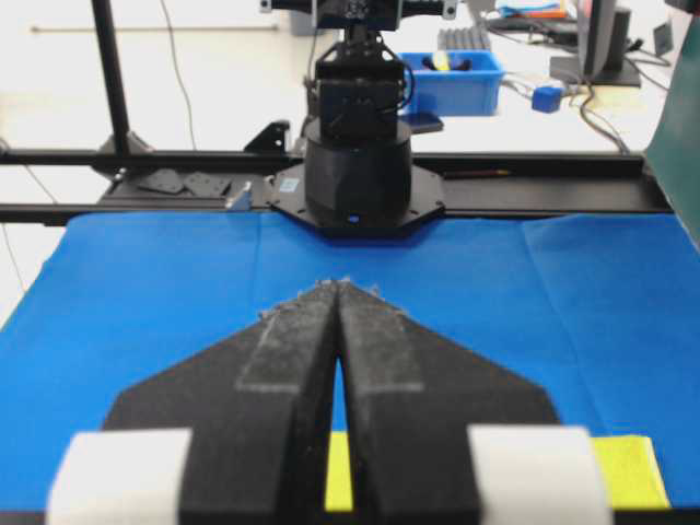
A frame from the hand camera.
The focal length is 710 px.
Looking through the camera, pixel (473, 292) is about 61.6 centimetres away.
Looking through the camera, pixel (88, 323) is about 58.2 centimetres away.
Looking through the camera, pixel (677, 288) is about 62.2 centimetres away.
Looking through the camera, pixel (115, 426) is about 7.9 centimetres away.
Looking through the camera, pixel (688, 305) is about 59.9 centimetres away.
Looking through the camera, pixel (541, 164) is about 82.4 centimetres away.
